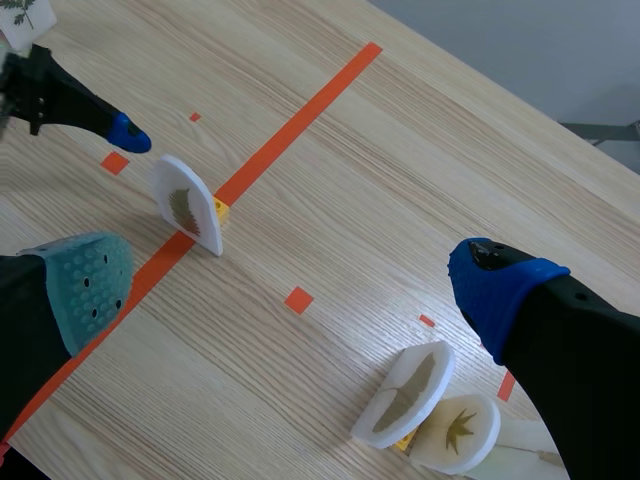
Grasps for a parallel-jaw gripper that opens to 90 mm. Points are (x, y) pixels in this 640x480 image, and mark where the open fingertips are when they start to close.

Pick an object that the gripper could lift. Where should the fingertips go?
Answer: [[388, 454], [443, 336]]

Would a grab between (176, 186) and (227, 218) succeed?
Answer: No

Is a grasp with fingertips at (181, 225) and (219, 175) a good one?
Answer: Yes

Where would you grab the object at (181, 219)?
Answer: [[142, 168], [224, 217]]

